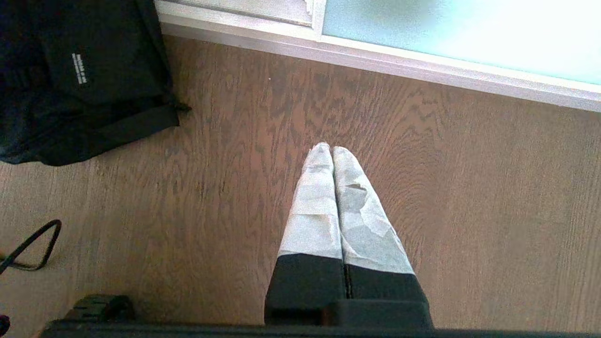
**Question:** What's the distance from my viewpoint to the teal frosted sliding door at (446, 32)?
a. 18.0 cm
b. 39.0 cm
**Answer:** b

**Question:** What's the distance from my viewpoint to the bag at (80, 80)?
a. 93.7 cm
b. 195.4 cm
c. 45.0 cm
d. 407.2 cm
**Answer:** c

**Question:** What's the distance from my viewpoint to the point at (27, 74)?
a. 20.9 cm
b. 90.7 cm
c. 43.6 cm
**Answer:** c

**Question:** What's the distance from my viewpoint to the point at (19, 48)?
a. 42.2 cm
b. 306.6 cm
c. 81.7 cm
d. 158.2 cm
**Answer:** a

